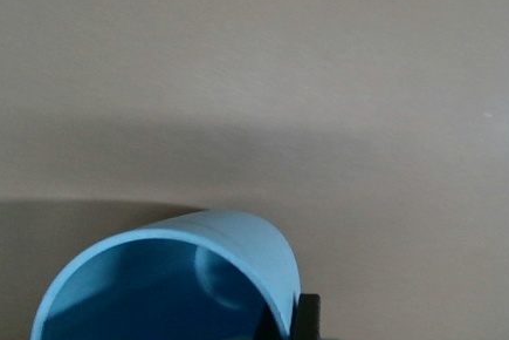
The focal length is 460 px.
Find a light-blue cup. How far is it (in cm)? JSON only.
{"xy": [185, 284], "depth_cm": 20.8}
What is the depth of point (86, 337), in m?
0.144
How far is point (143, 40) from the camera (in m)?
0.209
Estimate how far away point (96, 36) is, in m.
0.198
